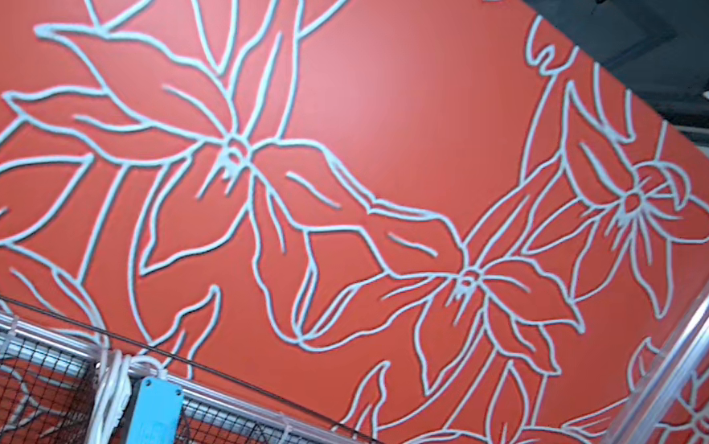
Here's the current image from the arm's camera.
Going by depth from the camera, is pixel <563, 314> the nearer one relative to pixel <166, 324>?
No.
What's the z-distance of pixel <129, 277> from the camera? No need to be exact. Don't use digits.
Twenty-two inches.
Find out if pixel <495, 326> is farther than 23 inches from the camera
Yes.
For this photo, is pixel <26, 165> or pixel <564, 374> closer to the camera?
Pixel <26, 165>.
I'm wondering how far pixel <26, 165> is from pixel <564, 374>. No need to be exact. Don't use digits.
Thirty-one inches.
